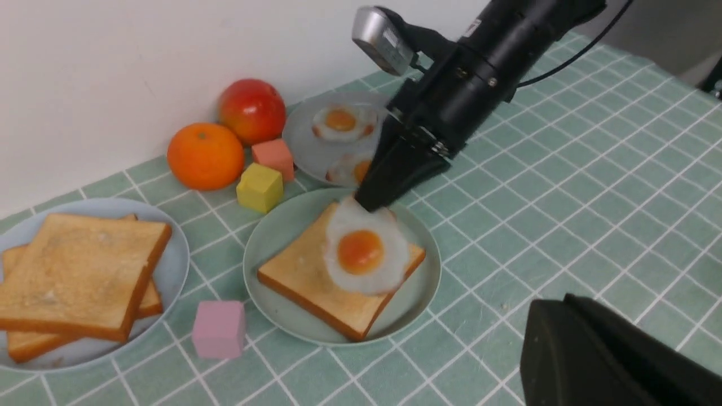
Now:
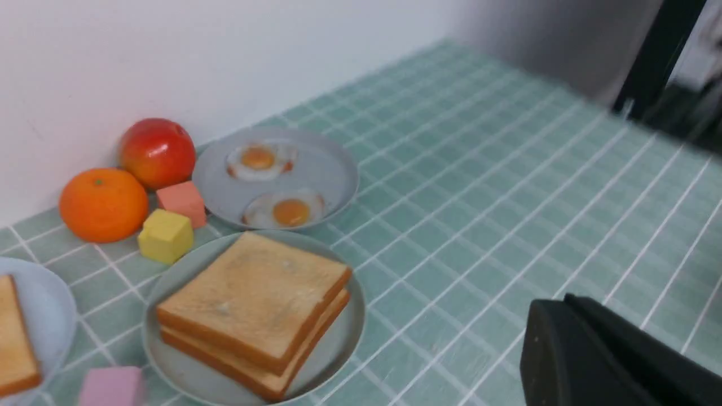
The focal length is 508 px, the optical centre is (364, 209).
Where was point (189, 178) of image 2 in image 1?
[280, 135]
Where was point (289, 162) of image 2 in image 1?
[369, 126]
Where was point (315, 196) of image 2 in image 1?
hidden
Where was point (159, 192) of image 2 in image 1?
[254, 147]
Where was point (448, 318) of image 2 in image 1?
[519, 281]
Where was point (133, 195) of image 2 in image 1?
[232, 149]
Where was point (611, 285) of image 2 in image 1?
[686, 261]
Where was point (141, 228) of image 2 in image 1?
[238, 179]
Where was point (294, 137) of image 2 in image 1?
[375, 101]
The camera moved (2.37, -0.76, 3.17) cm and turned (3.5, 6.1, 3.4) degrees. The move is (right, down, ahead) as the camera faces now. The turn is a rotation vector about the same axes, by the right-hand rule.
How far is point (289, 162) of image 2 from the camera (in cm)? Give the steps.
In image 1: (369, 126)
Lens distortion: small
Corrected for the turn = (369, 126) rotated by (-3.5, -6.1, -3.4) degrees = (311, 159)
Shift in x = 311 − 289 = 22 px
Pixels from centre = 311 − 364 = -53 px
Depth = (focal length × move right − pixels from centre × move ahead) / shift = (508 × 2.37 − (-53) × 3.17) / 22 = (1203.96 − (-168.01)) / 22 = 1371.97 / 22 = 62.4 cm
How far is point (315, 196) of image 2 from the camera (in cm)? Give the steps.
In image 1: hidden, so can't triangulate
Estimated depth ≈ 57.7 cm
